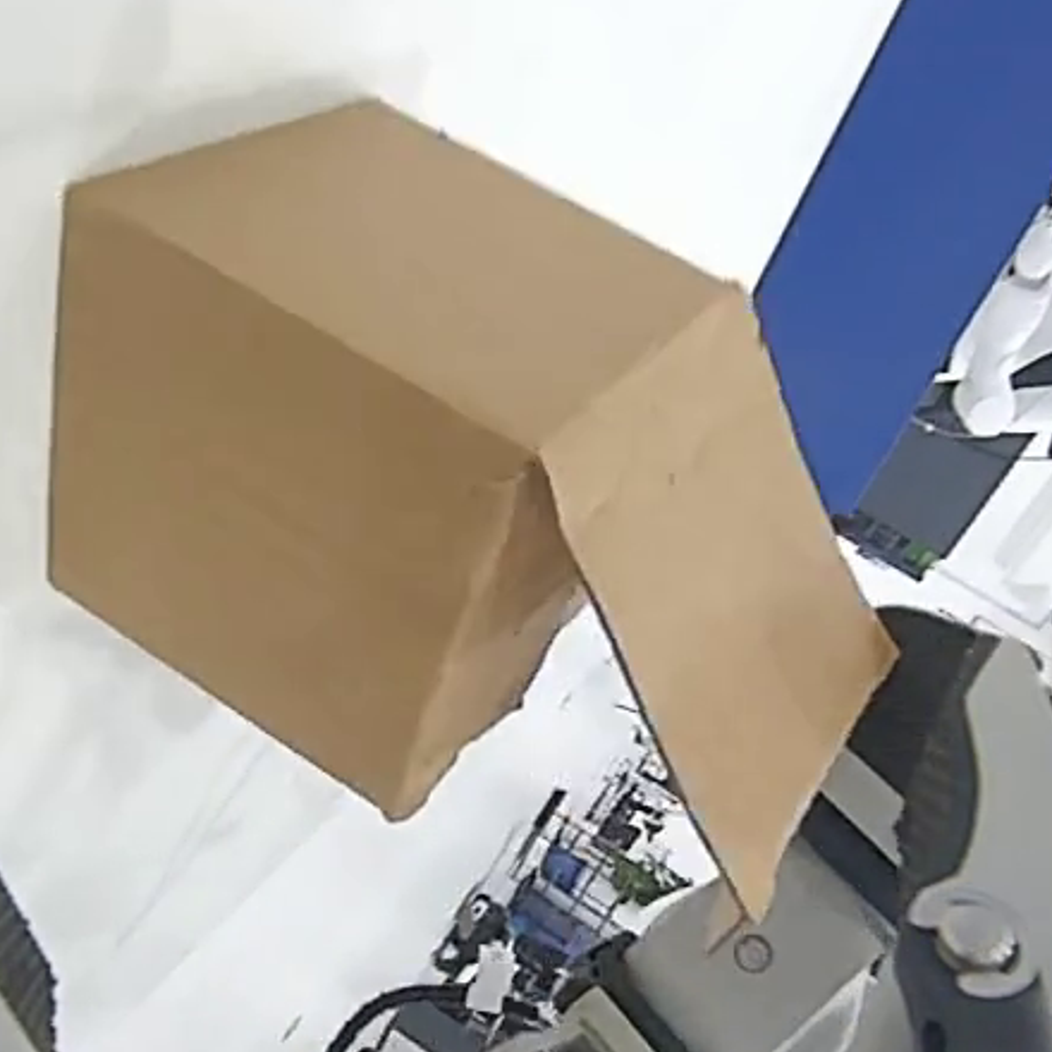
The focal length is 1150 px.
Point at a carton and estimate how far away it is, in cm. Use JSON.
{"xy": [319, 486], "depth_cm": 16.6}
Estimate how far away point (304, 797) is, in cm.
45.6
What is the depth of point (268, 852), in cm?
45.6
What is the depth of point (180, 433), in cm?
17.4
